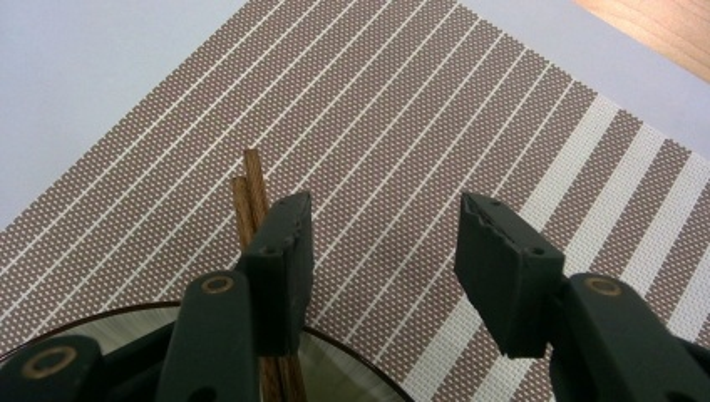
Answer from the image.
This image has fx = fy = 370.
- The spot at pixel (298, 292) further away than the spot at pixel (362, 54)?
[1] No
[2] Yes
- 1
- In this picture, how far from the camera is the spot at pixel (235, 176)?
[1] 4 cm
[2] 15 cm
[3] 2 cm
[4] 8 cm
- 2
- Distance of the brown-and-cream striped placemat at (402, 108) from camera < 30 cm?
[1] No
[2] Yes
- 2
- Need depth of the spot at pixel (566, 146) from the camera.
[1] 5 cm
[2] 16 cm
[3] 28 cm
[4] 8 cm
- 2
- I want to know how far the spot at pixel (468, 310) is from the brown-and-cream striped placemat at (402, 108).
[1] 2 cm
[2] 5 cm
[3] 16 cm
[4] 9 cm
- 4
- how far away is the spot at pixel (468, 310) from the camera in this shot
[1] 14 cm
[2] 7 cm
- 1
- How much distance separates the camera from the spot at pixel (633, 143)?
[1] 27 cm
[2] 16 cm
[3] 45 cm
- 2
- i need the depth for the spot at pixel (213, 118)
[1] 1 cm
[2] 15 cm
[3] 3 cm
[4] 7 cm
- 2
